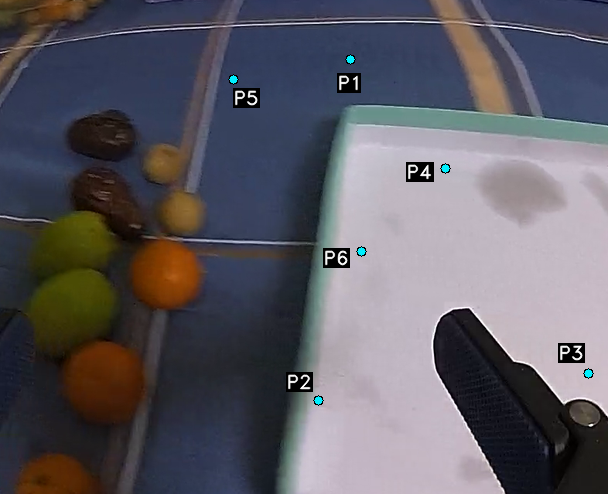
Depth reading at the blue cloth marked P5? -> Roughly 335 millimeters.
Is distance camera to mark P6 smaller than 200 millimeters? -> Nope.
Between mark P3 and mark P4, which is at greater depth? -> Mark P4, it's more distant.
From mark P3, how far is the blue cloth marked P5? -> Best guess: 304 millimeters.
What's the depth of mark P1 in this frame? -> I'd estimate 339 millimeters.
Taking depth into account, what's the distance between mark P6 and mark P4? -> Best guess: 80 millimeters.
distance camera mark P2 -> That's 208 millimeters.
